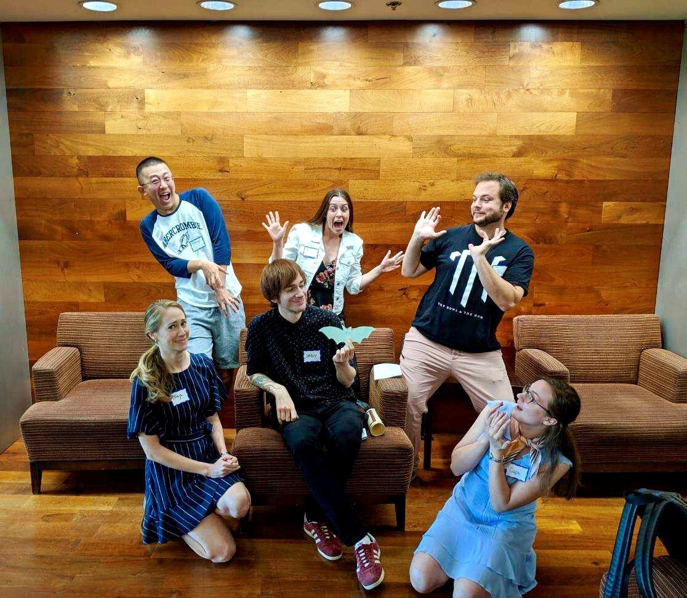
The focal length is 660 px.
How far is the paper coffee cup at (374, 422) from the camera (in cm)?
309.2
